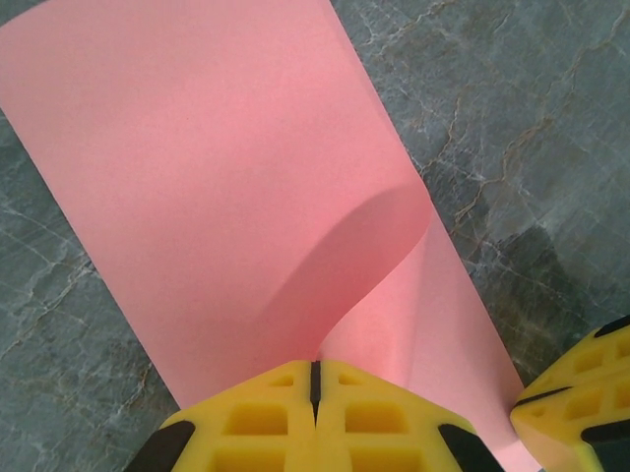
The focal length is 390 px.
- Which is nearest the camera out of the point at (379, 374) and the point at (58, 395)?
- The point at (58, 395)
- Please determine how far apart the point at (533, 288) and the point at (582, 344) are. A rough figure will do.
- 2 centimetres
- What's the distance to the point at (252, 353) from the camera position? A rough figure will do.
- 11 centimetres
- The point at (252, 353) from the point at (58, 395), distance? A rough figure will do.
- 5 centimetres
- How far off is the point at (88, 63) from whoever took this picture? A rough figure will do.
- 10 centimetres
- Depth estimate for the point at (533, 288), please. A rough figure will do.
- 13 centimetres
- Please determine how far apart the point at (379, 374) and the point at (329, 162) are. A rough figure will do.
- 7 centimetres
